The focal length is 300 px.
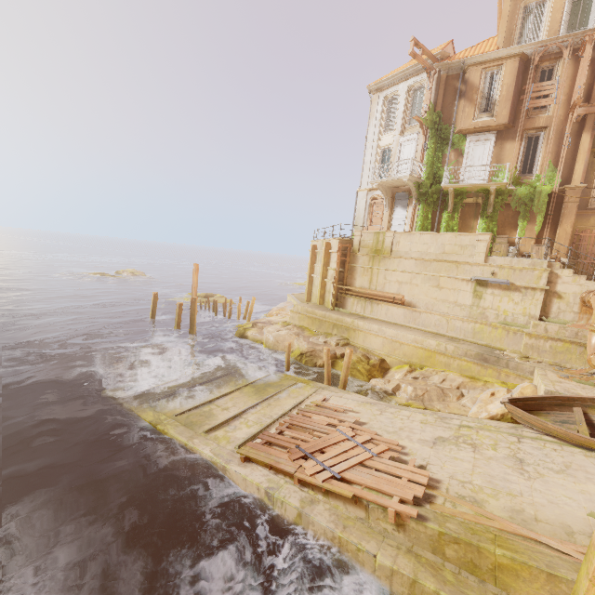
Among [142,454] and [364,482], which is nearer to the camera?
[364,482]

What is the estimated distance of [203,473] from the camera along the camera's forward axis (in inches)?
363

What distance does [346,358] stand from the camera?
14.6m

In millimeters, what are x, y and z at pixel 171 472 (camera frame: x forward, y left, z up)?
(9266, 3923, -5458)

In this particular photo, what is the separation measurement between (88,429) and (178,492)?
5450 millimetres

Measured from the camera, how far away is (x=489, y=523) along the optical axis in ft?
20.7

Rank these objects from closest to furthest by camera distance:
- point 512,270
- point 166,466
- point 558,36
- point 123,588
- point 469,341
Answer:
1. point 123,588
2. point 166,466
3. point 512,270
4. point 469,341
5. point 558,36

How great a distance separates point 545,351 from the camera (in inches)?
521

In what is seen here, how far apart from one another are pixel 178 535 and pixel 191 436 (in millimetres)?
2959

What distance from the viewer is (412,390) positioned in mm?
13922

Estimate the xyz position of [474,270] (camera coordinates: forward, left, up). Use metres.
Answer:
(15.66, -9.32, 1.44)

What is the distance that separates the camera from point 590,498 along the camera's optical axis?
22.6 ft

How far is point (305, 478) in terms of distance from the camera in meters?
7.80

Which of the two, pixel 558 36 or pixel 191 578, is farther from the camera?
pixel 558 36

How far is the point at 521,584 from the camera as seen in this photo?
554 cm

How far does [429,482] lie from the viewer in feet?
25.5

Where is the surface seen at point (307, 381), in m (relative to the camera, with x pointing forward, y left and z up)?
(15.20, -0.50, -4.30)

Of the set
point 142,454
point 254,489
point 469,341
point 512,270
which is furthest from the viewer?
point 469,341

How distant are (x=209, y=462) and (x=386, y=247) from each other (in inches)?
604

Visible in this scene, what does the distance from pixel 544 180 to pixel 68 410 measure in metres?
27.8

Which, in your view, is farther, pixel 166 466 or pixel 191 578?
pixel 166 466

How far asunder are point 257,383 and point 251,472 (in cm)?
639

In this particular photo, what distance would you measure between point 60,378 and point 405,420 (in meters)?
16.7
